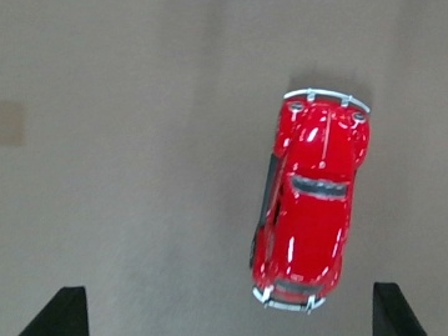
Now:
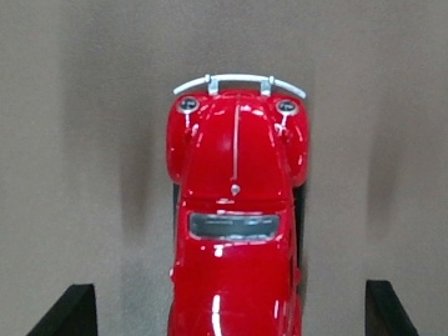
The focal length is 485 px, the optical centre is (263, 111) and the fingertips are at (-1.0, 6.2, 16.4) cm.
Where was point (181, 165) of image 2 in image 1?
[287, 145]
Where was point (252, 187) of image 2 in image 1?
[332, 166]
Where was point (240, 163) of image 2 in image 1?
[327, 149]
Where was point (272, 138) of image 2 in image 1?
[348, 136]
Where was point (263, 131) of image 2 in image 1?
[344, 131]
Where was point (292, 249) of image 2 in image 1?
[349, 208]
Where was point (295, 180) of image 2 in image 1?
[357, 165]
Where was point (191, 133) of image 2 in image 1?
[297, 125]
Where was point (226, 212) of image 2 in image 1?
[315, 179]
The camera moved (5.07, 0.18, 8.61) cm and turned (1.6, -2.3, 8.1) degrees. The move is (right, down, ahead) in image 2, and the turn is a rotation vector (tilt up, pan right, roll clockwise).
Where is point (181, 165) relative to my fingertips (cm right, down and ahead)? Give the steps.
Match in image 1: (287, 145)
Lens distortion: small
Corrected for the turn = (287, 145) rotated by (-1.6, 2.3, -8.1) degrees = (312, 154)
Shift in x = 312 - 181 = 131 px
Pixels from centre = 312 - 263 = 49 px
Depth = (focal length * move right - pixels from centre * move ahead) / shift = (485 * 5.07 - 49 * 8.61) / 131 = (2458.95 - 421.89) / 131 = 2037.06 / 131 = 15.6 cm
Right of the camera = (x - centre x) * depth / focal length = (181 - 263) * 15.6 / 485 = -2.6 cm
Down from the camera = (y - centre y) * depth / focal length = (165 - 111) * 15.6 / 485 = 1.7 cm
From the fingertips = (right, down, depth) - fingertips = (-2.6, 1.7, 15.6) - (-1.0, 6.2, 16.4) = (-1.6, -4.5, -0.8) cm
Between the fingers? no
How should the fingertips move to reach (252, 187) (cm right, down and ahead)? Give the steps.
Match in image 1: (332, 166)
Lens distortion: small
Corrected for the turn = (332, 166) rotated by (-1.6, 2.3, -8.1) degrees = (360, 168)
Shift in x = 360 - 252 = 108 px
Pixels from centre = 360 - 263 = 97 px
Depth = (focal length * move right - pixels from centre * move ahead) / shift = (485 * 5.07 - 97 * 8.61) / 108 = (2458.95 - 835.17) / 108 = 1623.78 / 108 = 15.0 cm
Right of the camera = (x - centre x) * depth / focal length = (252 - 263) * 15.0 / 485 = -0.3 cm
Down from the camera = (y - centre y) * depth / focal length = (187 - 111) * 15.0 / 485 = 2.4 cm
From the fingertips = (right, down, depth) - fingertips = (-0.3, 2.4, 15.0) - (-1.0, 6.2, 16.4) = (0.7, -3.8, -1.4) cm
Between the fingers? no
